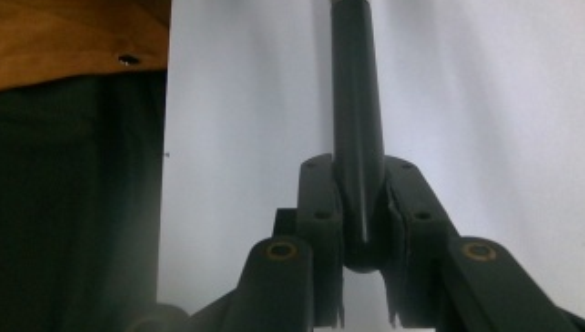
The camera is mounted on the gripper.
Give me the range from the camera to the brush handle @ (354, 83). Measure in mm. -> 109 mm.
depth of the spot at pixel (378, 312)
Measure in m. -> 0.160 m.
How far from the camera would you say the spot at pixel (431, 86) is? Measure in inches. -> 6.6 in.
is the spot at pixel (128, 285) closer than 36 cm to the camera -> Yes.
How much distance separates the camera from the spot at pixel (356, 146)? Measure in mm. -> 95 mm.
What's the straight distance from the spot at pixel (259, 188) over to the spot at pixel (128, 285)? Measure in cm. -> 11.2 cm.
